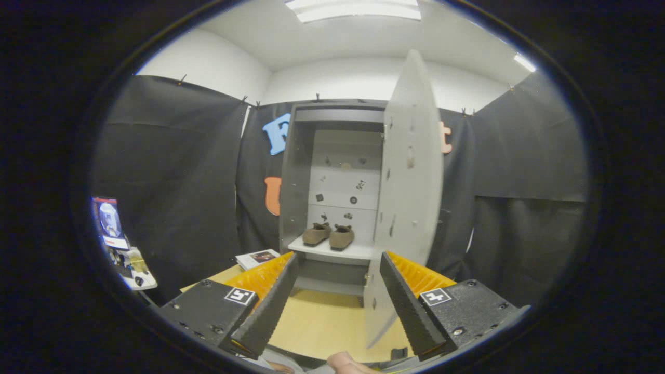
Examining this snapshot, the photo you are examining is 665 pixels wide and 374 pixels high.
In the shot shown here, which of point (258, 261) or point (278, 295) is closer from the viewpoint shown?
point (278, 295)

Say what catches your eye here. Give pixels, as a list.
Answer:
- white ceiling (333,36)
- bright light panel (353,9)
- pale wooden floor (322,322)
- screen (109,221)

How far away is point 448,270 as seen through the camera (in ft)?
2.95

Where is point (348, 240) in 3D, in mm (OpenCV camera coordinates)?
(47, 251, 685)

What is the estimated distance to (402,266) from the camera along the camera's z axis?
11.8 centimetres

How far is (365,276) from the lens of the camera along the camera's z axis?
0.73 m

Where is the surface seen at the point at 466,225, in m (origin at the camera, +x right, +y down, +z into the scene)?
(0.911, 0.296, 0.884)

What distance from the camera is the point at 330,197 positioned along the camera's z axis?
85.9 cm

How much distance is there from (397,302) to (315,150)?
0.86 metres

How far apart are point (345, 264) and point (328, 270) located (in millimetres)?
125

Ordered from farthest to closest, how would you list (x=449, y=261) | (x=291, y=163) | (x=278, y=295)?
1. (x=449, y=261)
2. (x=291, y=163)
3. (x=278, y=295)

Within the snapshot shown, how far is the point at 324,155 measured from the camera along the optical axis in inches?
33.96

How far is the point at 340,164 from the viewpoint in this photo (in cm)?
85.0

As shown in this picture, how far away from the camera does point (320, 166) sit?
0.87 meters

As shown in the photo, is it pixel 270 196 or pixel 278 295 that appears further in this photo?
pixel 270 196

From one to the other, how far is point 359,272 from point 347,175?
590 mm

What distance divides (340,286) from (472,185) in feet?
3.59

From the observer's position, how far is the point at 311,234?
2.197ft
